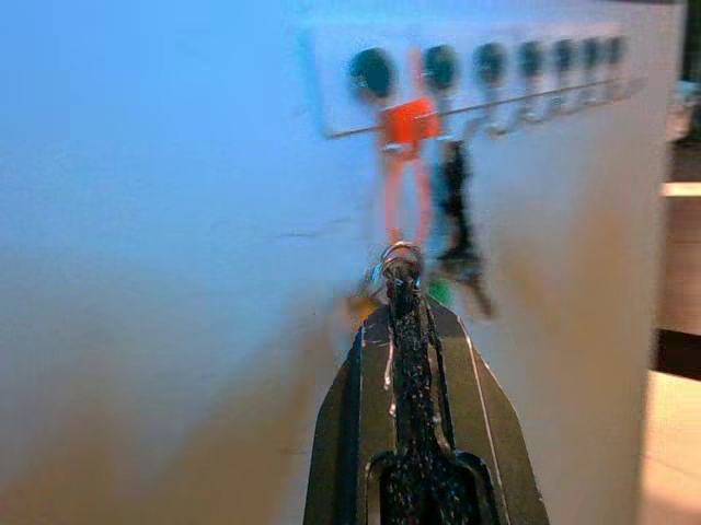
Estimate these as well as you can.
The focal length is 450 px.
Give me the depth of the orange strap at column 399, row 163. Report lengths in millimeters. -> Approx. 161 mm.
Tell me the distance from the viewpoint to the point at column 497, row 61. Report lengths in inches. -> Approx. 7.7 in.
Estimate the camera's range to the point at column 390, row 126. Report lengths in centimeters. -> Approx. 15.6 cm.
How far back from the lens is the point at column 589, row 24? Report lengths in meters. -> Approx. 0.249 m.
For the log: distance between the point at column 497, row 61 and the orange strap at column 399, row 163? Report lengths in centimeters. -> Approx. 8.0 cm.
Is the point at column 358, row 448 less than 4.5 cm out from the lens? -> Nope.
